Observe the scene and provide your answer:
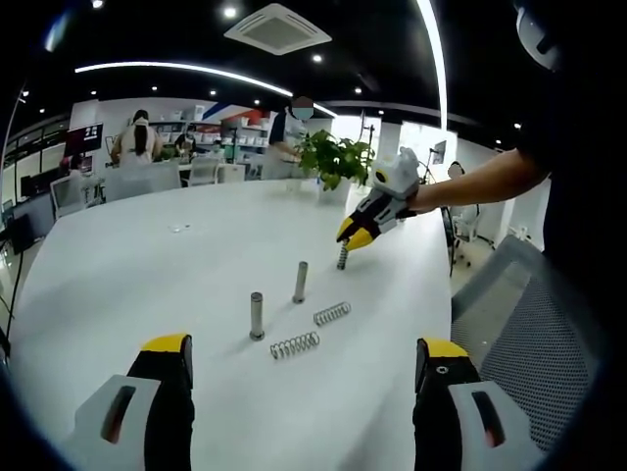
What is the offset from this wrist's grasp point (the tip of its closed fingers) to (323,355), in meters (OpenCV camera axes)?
(0.012, 0.058, 0.078)

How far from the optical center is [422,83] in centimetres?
264.6

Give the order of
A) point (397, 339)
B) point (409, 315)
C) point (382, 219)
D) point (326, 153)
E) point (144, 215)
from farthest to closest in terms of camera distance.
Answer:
point (326, 153) → point (144, 215) → point (382, 219) → point (409, 315) → point (397, 339)

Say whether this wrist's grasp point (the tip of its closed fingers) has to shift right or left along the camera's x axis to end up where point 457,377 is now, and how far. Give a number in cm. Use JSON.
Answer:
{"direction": "right", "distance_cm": 5.8}

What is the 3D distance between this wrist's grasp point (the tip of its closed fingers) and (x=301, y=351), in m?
0.097

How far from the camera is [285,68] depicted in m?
3.133

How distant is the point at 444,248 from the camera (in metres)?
0.559

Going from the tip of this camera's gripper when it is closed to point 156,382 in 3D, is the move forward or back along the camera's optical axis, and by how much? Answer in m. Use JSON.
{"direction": "back", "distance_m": 0.065}

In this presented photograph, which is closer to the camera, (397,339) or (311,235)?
(397,339)

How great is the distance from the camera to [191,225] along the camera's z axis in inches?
18.85

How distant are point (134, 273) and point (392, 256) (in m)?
0.521

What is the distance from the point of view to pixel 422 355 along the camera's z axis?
0.084 m

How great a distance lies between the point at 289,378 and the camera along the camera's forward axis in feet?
0.534

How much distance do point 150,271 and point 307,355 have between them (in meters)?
0.282

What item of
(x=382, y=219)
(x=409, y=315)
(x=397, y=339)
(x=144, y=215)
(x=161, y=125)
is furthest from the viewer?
(x=161, y=125)

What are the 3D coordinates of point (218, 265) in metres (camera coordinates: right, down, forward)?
(-0.152, 0.036, 0.326)

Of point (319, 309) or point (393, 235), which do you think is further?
point (393, 235)

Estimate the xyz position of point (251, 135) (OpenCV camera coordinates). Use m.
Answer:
(-1.531, -2.846, 4.800)

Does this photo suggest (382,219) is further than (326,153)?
No

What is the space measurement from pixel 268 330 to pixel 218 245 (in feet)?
0.791

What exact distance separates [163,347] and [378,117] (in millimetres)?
5946

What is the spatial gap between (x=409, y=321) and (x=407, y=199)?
19.6 centimetres

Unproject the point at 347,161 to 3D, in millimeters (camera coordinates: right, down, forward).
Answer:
(161, -350, 823)

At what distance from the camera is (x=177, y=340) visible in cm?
8.1

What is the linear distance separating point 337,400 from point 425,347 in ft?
0.354

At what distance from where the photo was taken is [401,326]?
0.242 meters

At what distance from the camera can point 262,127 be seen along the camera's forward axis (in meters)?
5.032
